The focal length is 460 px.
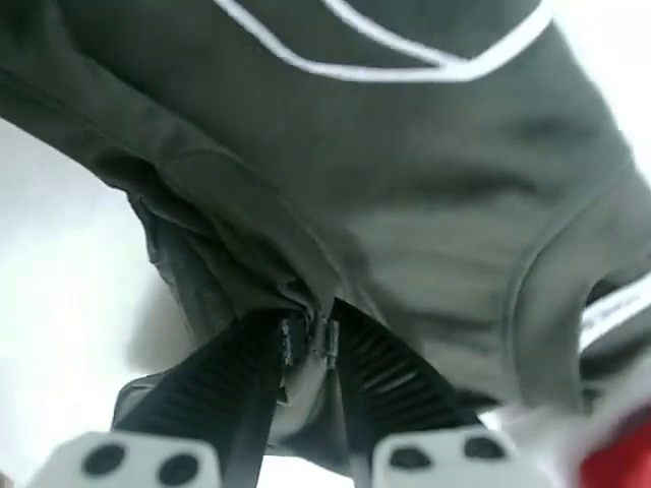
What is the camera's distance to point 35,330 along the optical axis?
0.174 m

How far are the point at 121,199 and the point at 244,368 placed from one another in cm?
8.4

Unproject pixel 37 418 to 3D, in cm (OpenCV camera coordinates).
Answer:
(-12.5, 7.3, 19.2)

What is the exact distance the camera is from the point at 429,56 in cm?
12.2

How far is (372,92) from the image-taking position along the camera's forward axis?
12.7 cm

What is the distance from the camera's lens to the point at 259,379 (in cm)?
9.6

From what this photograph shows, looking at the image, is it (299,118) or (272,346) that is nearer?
(272,346)

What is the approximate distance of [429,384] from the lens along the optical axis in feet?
0.309

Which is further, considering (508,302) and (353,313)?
(508,302)

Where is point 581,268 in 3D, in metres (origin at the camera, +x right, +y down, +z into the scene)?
(0.075, 0.007, 0.140)

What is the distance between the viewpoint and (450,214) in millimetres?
136

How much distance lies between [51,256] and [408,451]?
0.143 m

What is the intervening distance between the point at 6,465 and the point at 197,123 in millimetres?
187

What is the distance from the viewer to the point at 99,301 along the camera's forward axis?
168 millimetres

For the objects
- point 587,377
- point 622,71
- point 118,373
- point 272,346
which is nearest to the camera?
point 272,346

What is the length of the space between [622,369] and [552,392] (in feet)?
0.075

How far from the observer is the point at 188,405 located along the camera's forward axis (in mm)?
87

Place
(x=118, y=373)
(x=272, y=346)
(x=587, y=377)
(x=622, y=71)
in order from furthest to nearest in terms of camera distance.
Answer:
(x=118, y=373), (x=587, y=377), (x=622, y=71), (x=272, y=346)

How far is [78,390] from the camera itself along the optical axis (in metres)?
0.185

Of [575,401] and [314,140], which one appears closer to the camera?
[314,140]

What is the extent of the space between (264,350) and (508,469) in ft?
0.183

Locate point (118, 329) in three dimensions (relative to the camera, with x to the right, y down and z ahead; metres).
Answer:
(-0.081, 0.032, 0.173)

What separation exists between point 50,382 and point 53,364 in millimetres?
10
